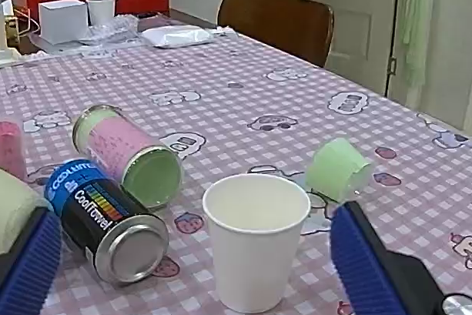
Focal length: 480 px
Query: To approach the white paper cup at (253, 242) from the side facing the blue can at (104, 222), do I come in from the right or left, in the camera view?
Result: left
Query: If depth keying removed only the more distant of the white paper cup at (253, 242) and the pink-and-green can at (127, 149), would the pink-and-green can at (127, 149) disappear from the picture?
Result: yes
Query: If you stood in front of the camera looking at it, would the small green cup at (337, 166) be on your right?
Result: no
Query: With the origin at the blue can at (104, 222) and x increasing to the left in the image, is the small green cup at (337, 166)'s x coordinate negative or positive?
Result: negative
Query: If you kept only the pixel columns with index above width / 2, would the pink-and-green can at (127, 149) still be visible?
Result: no
